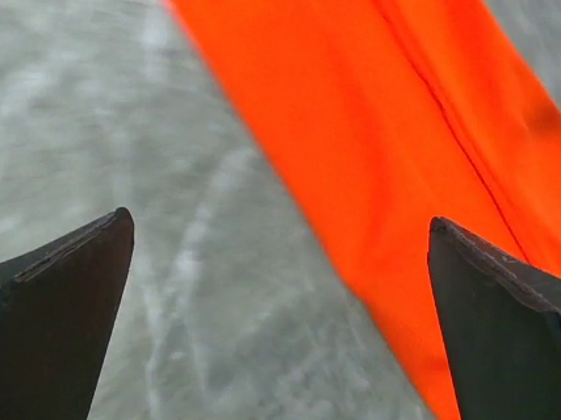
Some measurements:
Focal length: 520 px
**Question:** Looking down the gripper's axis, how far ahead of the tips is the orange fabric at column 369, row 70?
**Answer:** 0.231 metres along the approach axis.

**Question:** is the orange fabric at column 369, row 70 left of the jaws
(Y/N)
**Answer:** N

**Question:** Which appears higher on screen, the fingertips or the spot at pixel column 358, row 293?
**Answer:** The fingertips are higher in the picture.

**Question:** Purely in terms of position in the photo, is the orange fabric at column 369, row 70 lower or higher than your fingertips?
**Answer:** The orange fabric at column 369, row 70 is higher in the photo.

